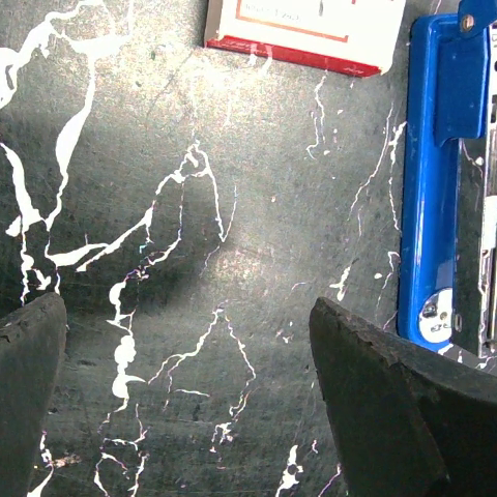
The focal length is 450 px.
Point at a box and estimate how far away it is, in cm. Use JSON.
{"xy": [305, 23], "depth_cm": 15.0}
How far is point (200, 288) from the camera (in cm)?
18.5
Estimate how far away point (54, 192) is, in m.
0.16
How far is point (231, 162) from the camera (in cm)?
17.4
